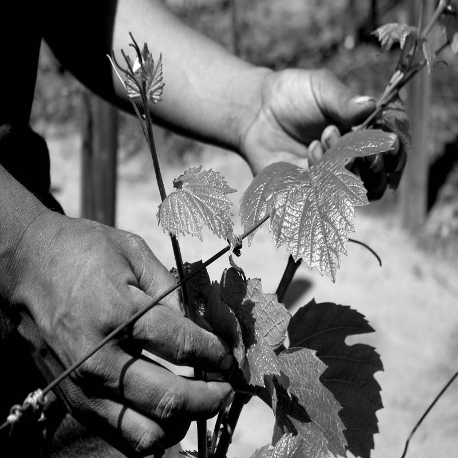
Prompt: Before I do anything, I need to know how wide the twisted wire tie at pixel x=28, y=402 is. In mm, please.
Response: Best guess: 14 mm.

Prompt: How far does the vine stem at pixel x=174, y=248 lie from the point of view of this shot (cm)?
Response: Its depth is about 60 cm.

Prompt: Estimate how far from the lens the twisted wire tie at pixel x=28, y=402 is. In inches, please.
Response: That's 22 in.

